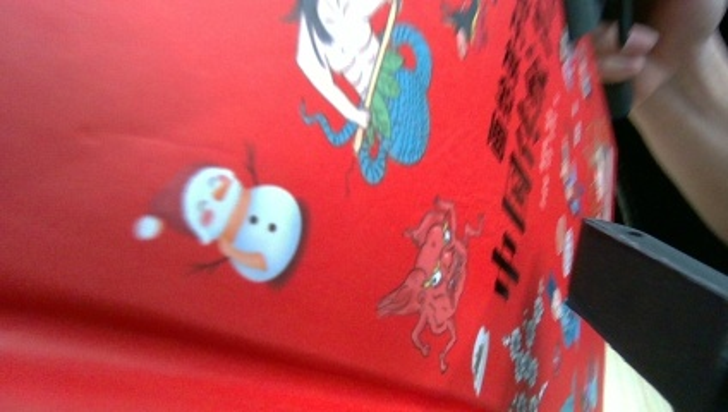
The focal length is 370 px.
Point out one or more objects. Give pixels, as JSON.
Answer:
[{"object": "red cover", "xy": [258, 172]}]

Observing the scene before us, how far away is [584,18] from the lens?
0.129m
